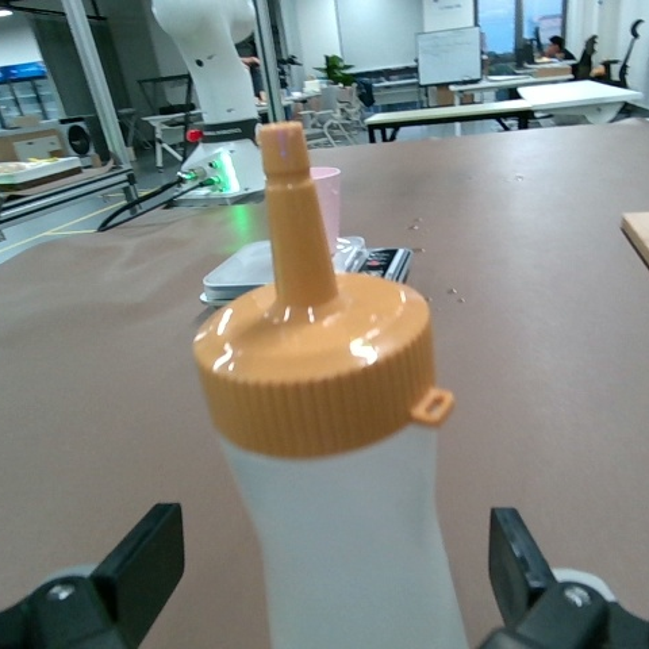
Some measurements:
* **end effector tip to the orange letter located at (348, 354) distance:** not visible
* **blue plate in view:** no
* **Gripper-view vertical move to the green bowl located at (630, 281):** no green bowl in this image
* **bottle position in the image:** (331, 460)
